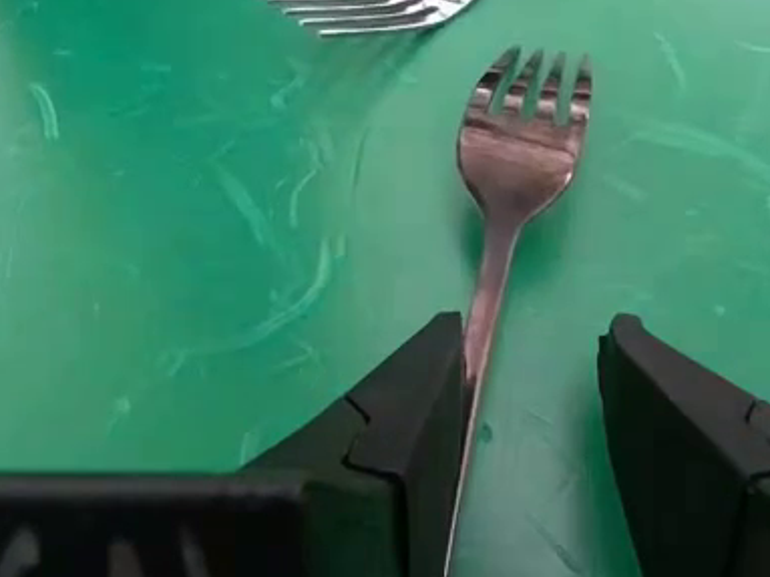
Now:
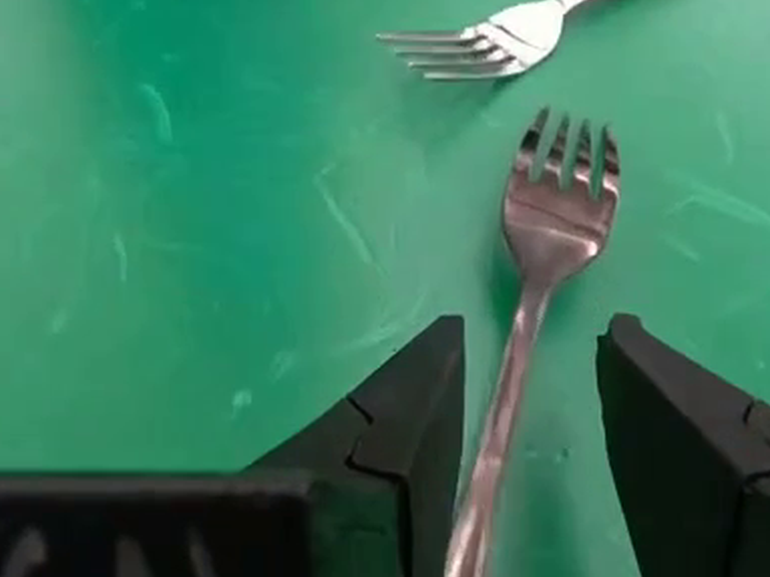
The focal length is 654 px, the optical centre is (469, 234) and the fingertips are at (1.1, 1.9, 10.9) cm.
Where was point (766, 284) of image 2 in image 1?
[727, 221]
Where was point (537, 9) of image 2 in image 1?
out of view
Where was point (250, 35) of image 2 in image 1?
[144, 13]
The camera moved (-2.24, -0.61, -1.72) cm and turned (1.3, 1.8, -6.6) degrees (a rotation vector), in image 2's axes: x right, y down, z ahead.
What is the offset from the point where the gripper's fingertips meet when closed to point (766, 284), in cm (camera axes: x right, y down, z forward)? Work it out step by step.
Same point in image 1: (727, 221)
Lens distortion: small
Corrected for the turn = (727, 221) rotated by (-1.3, -1.8, 6.6) degrees = (703, 264)
Shift in x = 703 - 766 = -63 px
Pixels from centre = 703 - 469 = 234 px
Depth = (focal length * move right - pixels from centre * move ahead) / shift = (654 * (-2.24) - 234 * (-1.72)) / (-63) = (-1464.96 - (-402.48)) / (-63) = -1062.48 / (-63) = 16.9 cm
Right of the camera = (x - centre x) * depth / focal length = (766 - 469) * 16.9 / 654 = 7.7 cm
Down from the camera = (y - centre y) * depth / focal length = (284 - 234) * 16.9 / 654 = 1.3 cm
From the fingertips = (right, down, depth) - fingertips = (7.7, 1.3, 16.9) - (1.1, 1.9, 10.9) = (6.6, -0.6, 6.0) cm
Would closing now pinch that exact spot? no
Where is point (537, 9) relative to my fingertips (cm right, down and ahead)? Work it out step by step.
Same point in image 1: out of view, so can't triangulate
Depth: about 21.3 cm
Right of the camera = (x - centre x) * depth / focal length = (537 - 469) * 21.3 / 654 = 2.2 cm
Down from the camera = (y - centre y) * depth / focal length = (9 - 234) * 21.3 / 654 = -7.3 cm
From the fingertips = (right, down, depth) - fingertips = (2.2, -7.3, 21.3) - (1.1, 1.9, 10.9) = (1.1, -9.2, 10.4) cm
Would closing now pinch that exact spot? no
